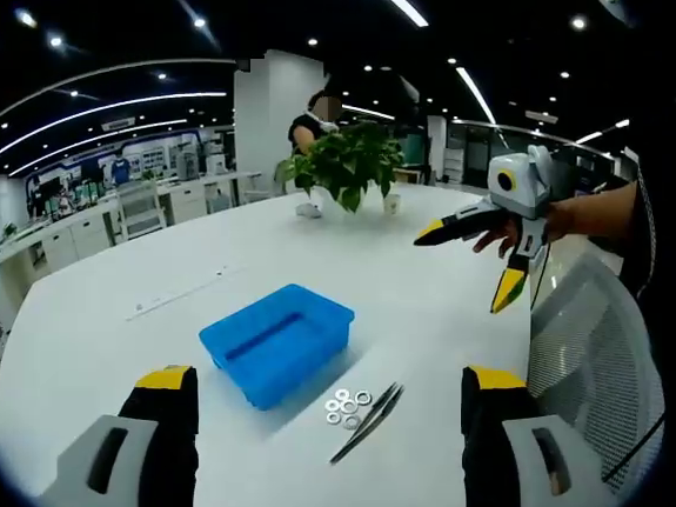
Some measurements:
[request] Next, the distance between point <200, 88> and point <435, 277>. In feet, please. Use a full sentence.
[reply] The segment joining point <200, 88> and point <435, 277> has a length of 17.2 ft.
[request] which is deeper point <200, 88> or point <188, 134>
Use a full sentence.
[reply] In this photo, of point <200, 88> and point <188, 134>, the more distant one is point <188, 134>.
[request] What's the distance to point <444, 141> from the camera position? In feet, please. Use a full sentence.
[reply] From the lens, point <444, 141> is about 18.6 ft away.
